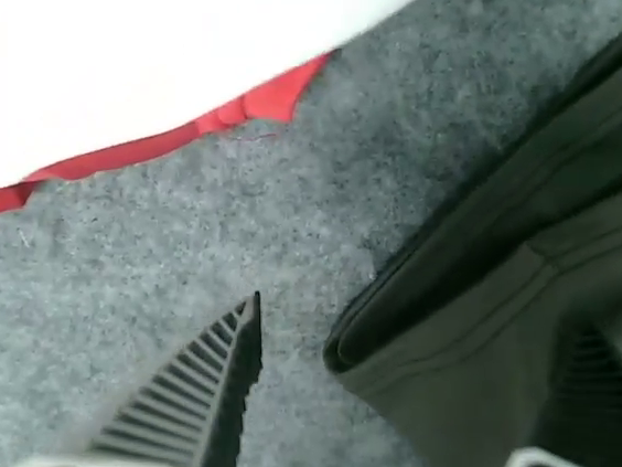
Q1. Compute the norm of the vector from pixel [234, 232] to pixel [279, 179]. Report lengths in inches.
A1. 0.9

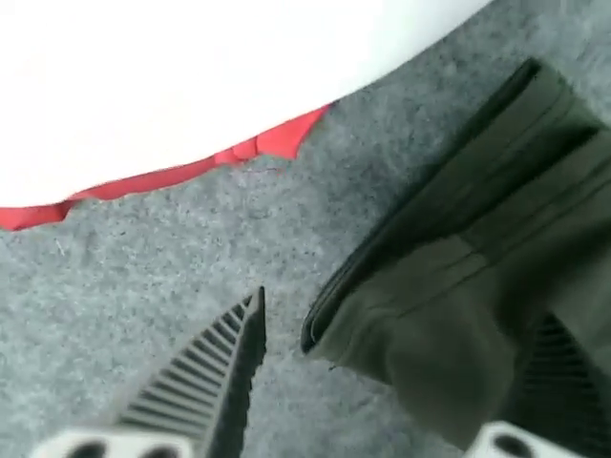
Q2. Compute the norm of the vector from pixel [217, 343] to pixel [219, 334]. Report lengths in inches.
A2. 0.1

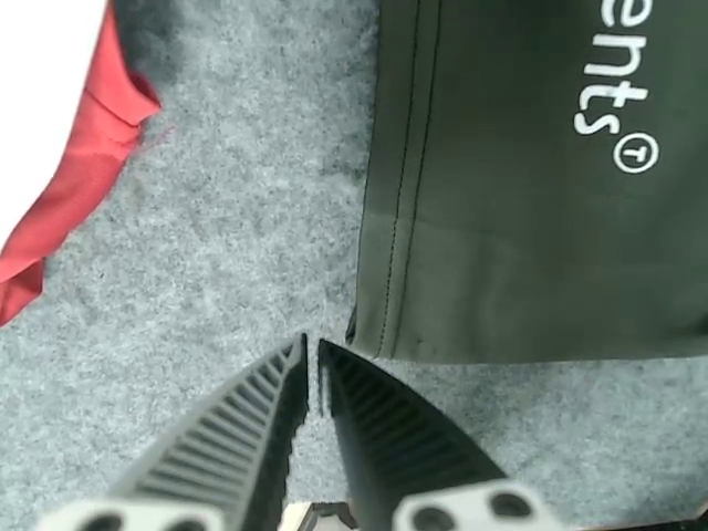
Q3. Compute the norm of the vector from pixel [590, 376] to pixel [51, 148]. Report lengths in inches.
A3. 8.2

